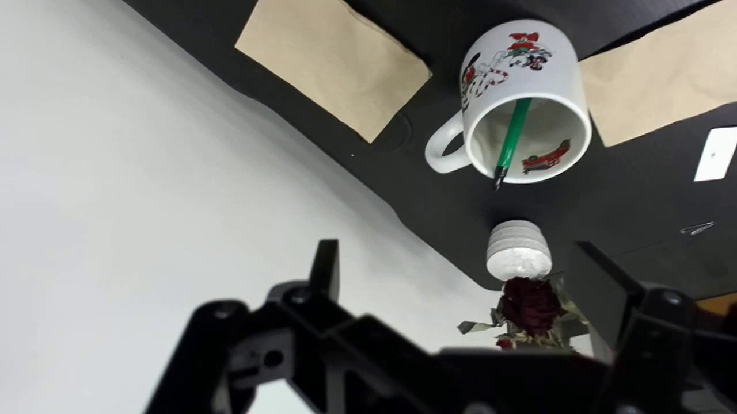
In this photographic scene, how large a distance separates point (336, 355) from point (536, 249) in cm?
43.8

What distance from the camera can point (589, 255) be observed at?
0.142 meters

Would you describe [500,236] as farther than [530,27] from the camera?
Yes

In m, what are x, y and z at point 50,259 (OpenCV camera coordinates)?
(-0.301, 0.047, 0.396)

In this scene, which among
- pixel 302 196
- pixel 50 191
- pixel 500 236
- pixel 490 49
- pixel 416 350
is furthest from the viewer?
pixel 302 196

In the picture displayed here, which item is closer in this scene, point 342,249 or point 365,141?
point 365,141

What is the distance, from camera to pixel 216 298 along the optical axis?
49.5 cm

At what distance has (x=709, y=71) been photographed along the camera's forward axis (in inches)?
14.11

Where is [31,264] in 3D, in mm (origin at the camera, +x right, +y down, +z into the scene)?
(-311, 51, 387)

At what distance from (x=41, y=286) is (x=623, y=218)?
613mm

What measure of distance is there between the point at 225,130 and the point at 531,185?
38.1 cm

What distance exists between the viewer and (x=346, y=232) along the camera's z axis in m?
0.639

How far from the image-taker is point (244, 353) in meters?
0.104

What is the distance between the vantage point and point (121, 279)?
0.432 m

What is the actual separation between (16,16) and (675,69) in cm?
61.0

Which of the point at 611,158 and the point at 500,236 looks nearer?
the point at 611,158

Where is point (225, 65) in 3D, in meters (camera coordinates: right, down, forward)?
(-0.144, -0.141, 0.414)

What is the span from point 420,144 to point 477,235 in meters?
0.170

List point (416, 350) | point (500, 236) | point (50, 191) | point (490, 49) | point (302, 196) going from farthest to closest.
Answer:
1. point (302, 196)
2. point (500, 236)
3. point (50, 191)
4. point (490, 49)
5. point (416, 350)

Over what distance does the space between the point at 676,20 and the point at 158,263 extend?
530mm

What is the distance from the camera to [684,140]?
0.411 m

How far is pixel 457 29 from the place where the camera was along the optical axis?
36.0 cm

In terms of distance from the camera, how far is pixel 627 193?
470mm
